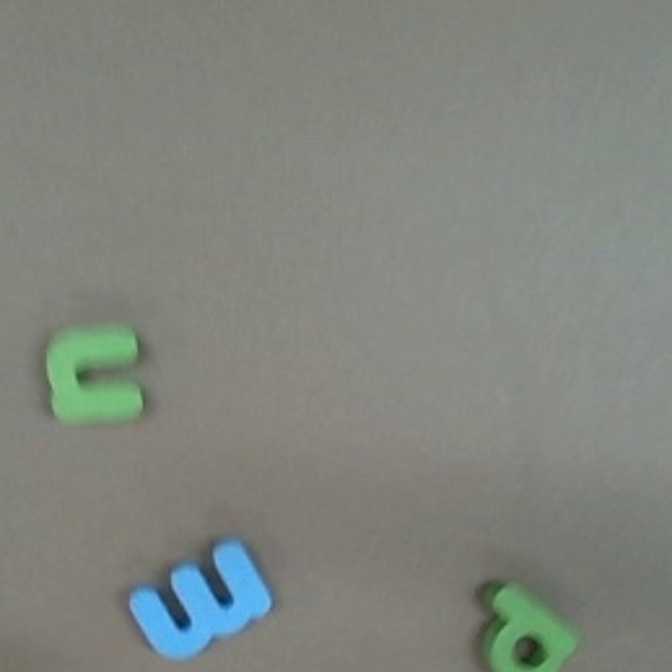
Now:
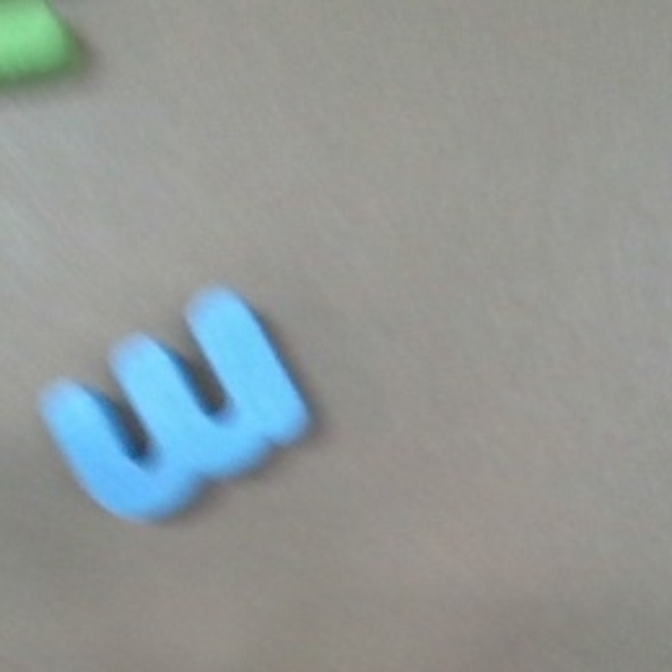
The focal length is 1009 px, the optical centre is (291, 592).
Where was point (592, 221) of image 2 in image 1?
[418, 501]
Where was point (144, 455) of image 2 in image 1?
[184, 626]
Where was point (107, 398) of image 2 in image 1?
[166, 596]
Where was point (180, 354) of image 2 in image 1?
[206, 572]
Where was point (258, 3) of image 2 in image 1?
[247, 383]
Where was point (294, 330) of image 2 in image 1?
[263, 554]
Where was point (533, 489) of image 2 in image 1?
[386, 633]
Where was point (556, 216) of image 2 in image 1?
[400, 498]
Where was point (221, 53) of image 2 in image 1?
[226, 408]
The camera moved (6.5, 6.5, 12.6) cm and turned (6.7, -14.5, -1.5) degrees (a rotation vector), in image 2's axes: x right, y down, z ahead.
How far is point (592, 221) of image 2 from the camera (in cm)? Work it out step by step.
Match in image 1: (418, 501)
Lens distortion: small
With the camera's turn undone = (418, 501) rotated by (-6.7, 14.5, 1.5) degrees = (692, 625)
Disparity in y = 625 - 221 = 404 px
Pixels from centre = 625 - 592 = 33 px
Depth = (focal length * move down - pixels from centre * move ahead) / disparity = (1009 * 6.5 - 33 * 12.6) / 404 = (6558.5 - 415.8) / 404 = 6142.7 / 404 = 15.2 cm
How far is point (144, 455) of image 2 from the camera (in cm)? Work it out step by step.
Match in image 1: (184, 626)
Lens distortion: small
With the camera's turn undone = (184, 626) rotated by (-6.7, 14.5, 1.5) degrees = (439, 747)
Disparity in x = 439 - 144 = 295 px
Pixels from centre = 439 - 291 = 148 px
Depth = (focal length * move right - pixels from centre * move ahead) / disparity = (1009 * 6.5 - 148 * 12.6) / 295 = (6558.5 - 1864.8) / 295 = 4693.7 / 295 = 15.9 cm
